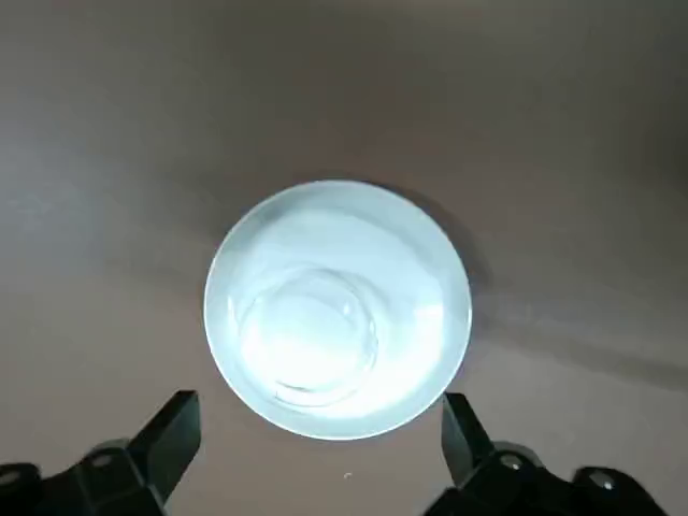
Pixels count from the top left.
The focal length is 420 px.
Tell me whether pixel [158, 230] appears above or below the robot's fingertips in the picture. above
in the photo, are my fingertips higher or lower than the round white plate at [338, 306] lower
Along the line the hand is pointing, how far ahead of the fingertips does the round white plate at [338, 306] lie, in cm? 15.5
